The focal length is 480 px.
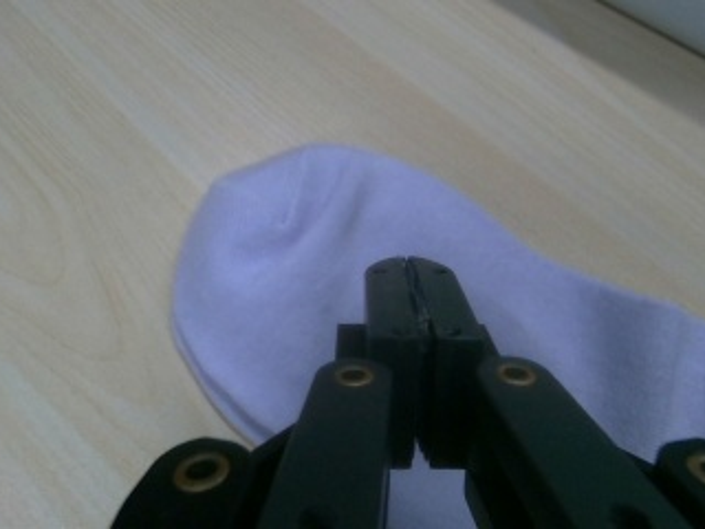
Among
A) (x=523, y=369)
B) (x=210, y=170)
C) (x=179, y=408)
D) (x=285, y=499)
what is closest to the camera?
(x=285, y=499)

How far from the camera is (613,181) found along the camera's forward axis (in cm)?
15.3

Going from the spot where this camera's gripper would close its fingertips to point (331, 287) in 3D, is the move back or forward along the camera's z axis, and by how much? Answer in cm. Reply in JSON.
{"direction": "forward", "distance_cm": 2.4}

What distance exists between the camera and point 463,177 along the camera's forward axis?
0.504 ft

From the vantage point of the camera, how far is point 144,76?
171 mm

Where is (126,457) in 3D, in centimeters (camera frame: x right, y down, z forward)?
(-5.6, 4.8, 12.0)

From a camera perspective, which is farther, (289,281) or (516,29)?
(516,29)

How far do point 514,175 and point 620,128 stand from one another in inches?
1.72

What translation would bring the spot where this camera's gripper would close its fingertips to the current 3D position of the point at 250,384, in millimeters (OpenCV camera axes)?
(-37, 25, 13)

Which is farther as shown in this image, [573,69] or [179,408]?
[573,69]

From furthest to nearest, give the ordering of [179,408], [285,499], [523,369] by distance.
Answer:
[179,408] > [523,369] > [285,499]

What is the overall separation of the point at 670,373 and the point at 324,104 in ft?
0.432

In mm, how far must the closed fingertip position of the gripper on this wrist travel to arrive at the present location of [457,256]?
35

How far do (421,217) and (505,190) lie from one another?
0.099 feet

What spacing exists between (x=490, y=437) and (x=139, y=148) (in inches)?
5.67

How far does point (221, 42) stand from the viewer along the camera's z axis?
0.178m

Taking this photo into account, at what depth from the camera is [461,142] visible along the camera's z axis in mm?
159

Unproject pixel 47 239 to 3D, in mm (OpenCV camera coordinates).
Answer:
(-92, -8, 145)

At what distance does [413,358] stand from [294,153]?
0.100 m

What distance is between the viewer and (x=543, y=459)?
2.04 inches

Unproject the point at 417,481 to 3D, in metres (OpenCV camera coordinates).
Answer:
(0.014, 0.047, 0.103)

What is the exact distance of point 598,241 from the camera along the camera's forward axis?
14.4 centimetres

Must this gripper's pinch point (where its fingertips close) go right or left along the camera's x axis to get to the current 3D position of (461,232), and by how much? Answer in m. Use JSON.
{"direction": "right", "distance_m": 0.022}

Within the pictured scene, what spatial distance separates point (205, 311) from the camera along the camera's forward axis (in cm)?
13.4

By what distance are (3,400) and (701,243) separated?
8.02 inches

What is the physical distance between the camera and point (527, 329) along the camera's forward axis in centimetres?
13.1
